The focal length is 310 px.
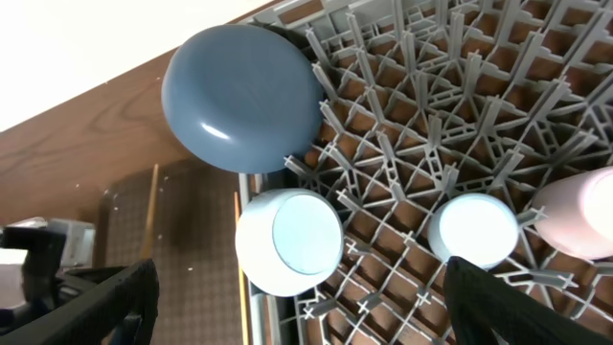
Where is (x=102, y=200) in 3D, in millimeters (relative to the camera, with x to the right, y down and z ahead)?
(-371, 55, 567)

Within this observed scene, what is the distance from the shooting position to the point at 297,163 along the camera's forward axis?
1.184 ft

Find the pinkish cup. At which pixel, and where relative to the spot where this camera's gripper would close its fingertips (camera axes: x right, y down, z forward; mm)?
(579,216), offset (207, -1, 136)

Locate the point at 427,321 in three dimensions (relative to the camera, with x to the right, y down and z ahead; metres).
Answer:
(0.132, 0.160, 0.328)

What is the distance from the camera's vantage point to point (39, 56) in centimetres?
58.4

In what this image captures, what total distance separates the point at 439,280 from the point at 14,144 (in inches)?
38.92

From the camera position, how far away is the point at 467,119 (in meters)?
0.367

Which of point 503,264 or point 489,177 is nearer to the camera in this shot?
point 503,264

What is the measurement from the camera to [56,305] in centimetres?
28.1

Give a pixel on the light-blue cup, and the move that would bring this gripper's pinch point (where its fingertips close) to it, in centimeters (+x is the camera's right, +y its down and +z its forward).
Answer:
(475,230), offset (13.9, 1.3, 15.5)

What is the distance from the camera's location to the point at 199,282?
44.8cm

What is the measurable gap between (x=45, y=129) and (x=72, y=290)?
1.965 feet

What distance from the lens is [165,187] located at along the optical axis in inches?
20.47

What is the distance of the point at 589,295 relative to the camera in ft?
0.934

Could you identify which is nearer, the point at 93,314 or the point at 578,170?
the point at 93,314

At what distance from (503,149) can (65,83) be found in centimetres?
81.4

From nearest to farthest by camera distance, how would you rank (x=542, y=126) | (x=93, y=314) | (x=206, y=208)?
(x=93, y=314) < (x=542, y=126) < (x=206, y=208)

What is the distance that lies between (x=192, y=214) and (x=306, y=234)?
247 millimetres

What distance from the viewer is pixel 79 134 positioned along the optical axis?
2.146 feet
